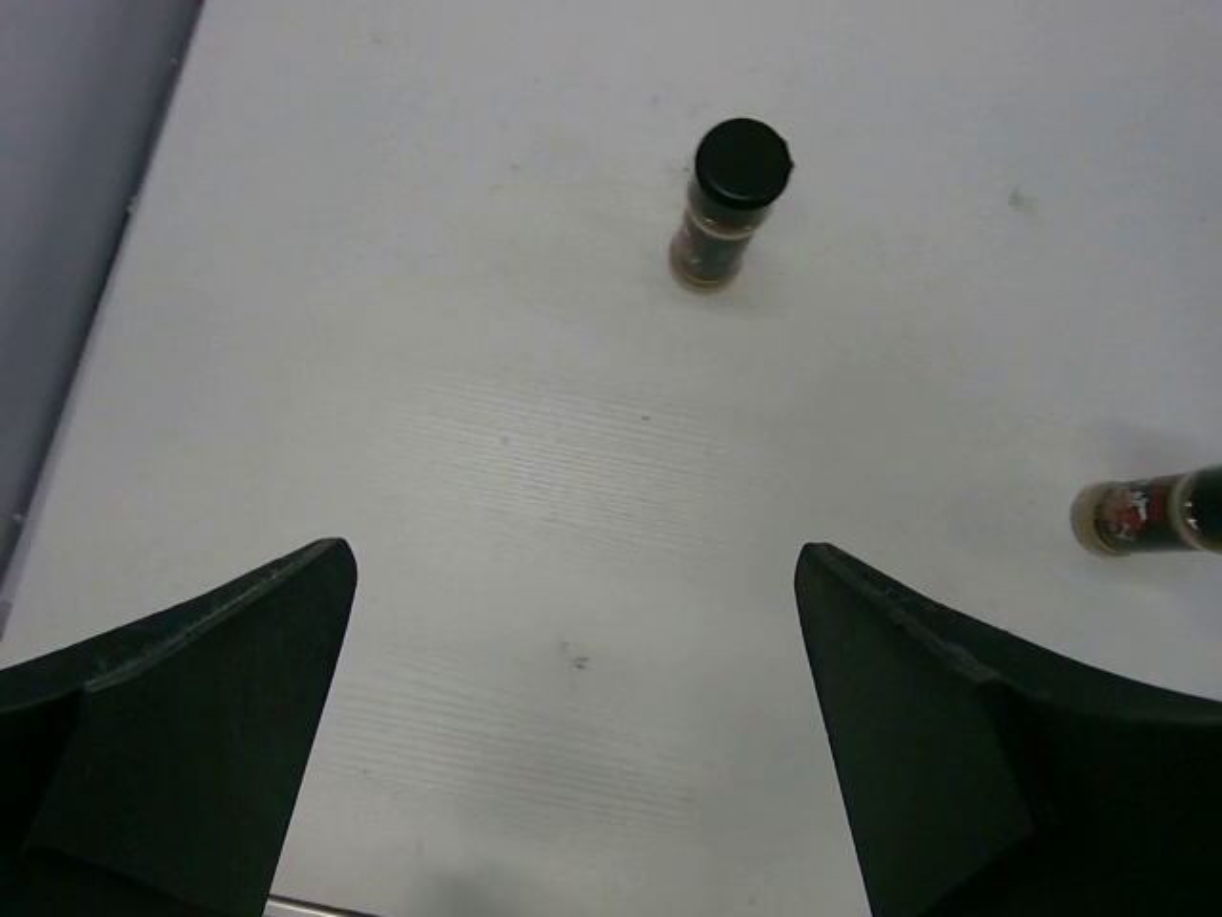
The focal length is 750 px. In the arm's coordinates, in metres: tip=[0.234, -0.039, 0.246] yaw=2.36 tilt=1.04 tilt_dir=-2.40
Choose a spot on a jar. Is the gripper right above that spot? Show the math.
Jar: pixel (745, 163)
Going straight down, the gripper lands at: (560, 575)
Offset right in the picture ≈ 0.075 m
Offset up in the picture ≈ 0.172 m
Picture right, in the arm's axes = (cos(yaw), sin(yaw)) = (cos(2.36), sin(2.36)) = (-0.710, 0.704)
Picture up, in the arm's axes = (-sin(yaw), cos(yaw)) = (-0.704, -0.710)
Move = offset right × picture right + offset up × picture up = 0.075 × (-0.710, 0.704) + 0.172 × (-0.704, -0.710) = (-0.174, -0.069) m
Goal = tip + move = (0.234, -0.039) + (-0.174, -0.069) = (0.060, -0.108) m
Distance to move = √((-0.174)² + (-0.069)²) = 0.187 m
Lined up (within 0.02 m)? 0.187 ≥ 0.02, so no
